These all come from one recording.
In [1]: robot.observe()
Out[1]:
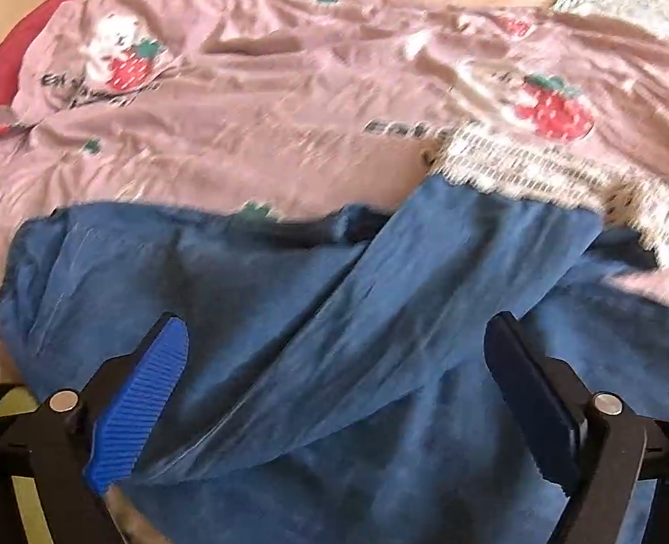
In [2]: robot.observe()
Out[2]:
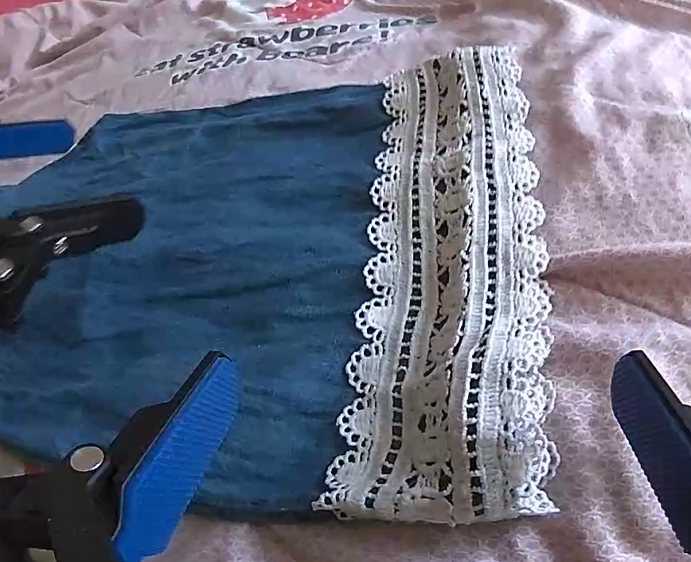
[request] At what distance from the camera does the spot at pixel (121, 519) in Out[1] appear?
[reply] 18.9 cm
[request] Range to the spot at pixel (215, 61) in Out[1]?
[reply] 48.5 cm
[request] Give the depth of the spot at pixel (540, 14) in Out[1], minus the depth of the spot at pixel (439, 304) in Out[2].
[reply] 31.2 cm
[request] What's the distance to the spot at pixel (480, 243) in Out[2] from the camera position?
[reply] 16.5 cm
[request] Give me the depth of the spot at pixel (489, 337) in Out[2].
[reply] 14.1 cm
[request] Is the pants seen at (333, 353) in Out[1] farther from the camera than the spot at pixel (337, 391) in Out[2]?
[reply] yes
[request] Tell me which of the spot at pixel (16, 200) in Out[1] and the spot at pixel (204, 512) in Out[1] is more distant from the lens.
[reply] the spot at pixel (16, 200) in Out[1]
